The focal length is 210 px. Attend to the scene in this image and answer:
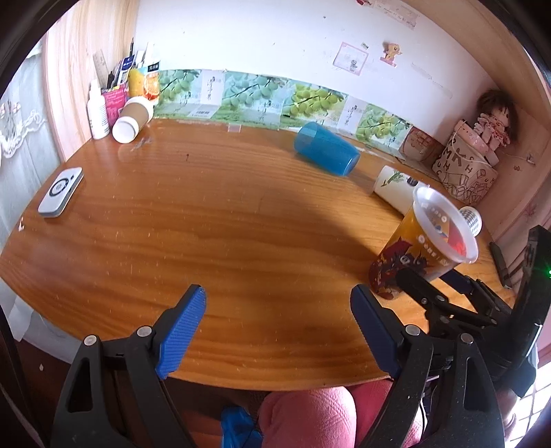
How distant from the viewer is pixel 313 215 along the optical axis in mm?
272

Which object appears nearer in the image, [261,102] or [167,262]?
[167,262]

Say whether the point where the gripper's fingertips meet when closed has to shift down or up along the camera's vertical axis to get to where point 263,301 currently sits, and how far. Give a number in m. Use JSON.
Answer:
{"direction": "down", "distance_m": 0.031}

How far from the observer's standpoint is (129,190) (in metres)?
0.233

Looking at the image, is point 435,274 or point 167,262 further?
point 167,262

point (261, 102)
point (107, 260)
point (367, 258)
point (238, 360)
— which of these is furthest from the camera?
point (261, 102)

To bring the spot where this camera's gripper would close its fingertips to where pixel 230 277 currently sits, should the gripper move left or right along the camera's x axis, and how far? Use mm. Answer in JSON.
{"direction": "left", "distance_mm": 43}

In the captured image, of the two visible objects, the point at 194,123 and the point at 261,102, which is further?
the point at 261,102

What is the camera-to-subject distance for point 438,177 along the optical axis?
0.516 metres

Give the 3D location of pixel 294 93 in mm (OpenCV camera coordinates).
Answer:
(46, -336, 441)

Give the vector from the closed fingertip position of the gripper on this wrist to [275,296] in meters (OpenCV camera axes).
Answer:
(-0.001, 0.027, 0.062)

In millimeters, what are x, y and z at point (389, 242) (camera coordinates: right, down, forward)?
(117, 12, 197)

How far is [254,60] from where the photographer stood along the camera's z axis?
374 millimetres

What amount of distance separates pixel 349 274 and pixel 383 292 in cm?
4.6

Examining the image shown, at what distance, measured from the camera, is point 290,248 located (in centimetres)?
23.1

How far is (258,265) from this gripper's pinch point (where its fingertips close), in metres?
0.081

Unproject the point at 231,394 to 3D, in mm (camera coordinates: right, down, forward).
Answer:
(-174, 632, 625)

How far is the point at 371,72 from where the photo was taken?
37.4 centimetres

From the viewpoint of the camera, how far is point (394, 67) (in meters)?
0.350

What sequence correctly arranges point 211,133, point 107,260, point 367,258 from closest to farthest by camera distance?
point 107,260, point 367,258, point 211,133

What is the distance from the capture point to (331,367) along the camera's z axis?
0.512 ft

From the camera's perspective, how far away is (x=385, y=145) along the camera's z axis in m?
0.527

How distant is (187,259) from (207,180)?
12.5 centimetres

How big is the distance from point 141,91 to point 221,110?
0.209m

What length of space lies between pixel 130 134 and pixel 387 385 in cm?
60.3

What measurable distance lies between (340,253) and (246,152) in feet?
0.728

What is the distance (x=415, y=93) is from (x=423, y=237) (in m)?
0.518
